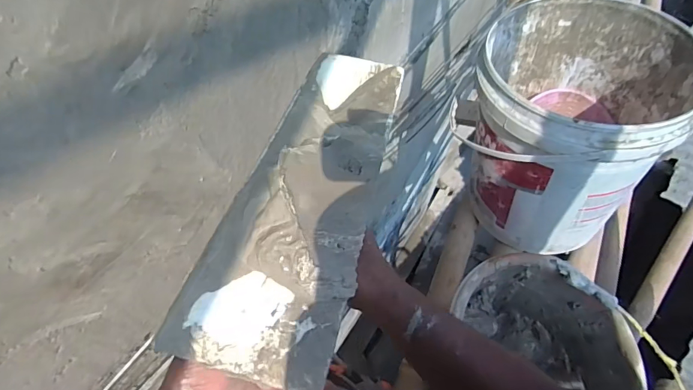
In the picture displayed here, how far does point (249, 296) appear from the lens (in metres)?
0.286

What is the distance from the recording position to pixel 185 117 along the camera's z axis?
24.00 inches

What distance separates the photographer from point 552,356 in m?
0.676

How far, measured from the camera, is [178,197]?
69.1 centimetres

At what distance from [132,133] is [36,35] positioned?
172 millimetres

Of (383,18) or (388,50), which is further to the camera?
(388,50)

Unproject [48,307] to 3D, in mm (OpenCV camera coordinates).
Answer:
(-412, 153, 606)

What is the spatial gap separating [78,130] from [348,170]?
34.8 cm

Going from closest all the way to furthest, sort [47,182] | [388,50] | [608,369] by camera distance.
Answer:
1. [47,182]
2. [608,369]
3. [388,50]

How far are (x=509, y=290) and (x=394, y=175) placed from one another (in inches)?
59.24

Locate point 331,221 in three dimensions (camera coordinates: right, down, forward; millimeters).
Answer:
(-10, 18, 295)

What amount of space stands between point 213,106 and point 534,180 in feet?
1.667

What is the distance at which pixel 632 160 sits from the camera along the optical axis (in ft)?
1.747

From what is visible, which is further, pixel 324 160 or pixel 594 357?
pixel 594 357

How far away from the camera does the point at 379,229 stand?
2.542 meters

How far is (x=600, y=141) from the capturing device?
1.661 ft

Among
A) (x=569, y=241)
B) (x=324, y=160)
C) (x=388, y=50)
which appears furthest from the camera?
(x=388, y=50)

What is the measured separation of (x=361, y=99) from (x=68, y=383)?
731mm

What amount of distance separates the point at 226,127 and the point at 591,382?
0.697m

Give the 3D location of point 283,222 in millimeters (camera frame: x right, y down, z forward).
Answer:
(-43, 18, 287)

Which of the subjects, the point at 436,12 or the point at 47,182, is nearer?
the point at 47,182

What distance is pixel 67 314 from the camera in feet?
2.116

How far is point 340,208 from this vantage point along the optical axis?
11.99 inches
